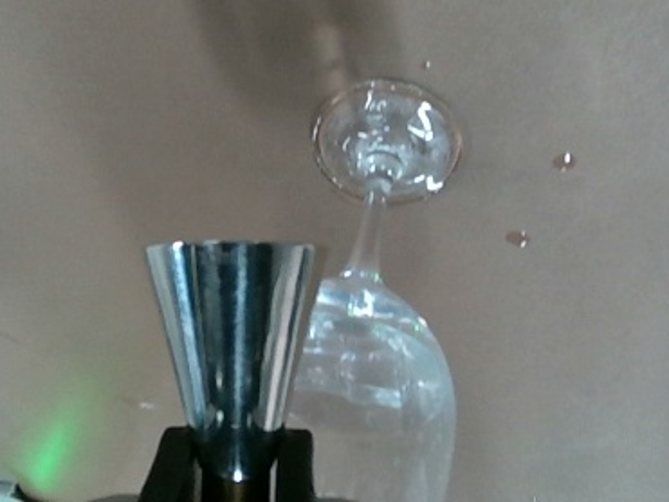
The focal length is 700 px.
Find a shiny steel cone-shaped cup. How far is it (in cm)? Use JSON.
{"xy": [235, 298], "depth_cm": 13.4}
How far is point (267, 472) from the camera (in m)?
0.145
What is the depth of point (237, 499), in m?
0.142
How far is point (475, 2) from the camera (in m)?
0.266
